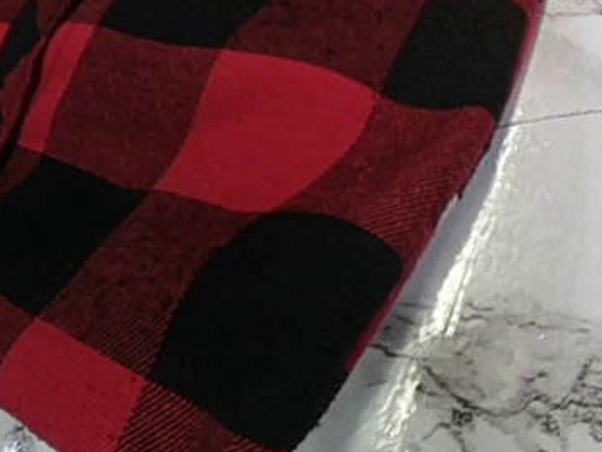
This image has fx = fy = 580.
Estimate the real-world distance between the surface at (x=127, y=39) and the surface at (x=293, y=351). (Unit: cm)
About 10.9 cm.
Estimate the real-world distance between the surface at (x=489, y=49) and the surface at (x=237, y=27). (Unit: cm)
About 7.0 cm.
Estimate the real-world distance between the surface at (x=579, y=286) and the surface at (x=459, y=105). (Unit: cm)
About 5.5 cm.
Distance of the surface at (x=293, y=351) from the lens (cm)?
About 11.7 cm.
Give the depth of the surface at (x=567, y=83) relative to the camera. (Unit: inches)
About 6.0 in.
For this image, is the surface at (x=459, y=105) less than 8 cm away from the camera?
No.
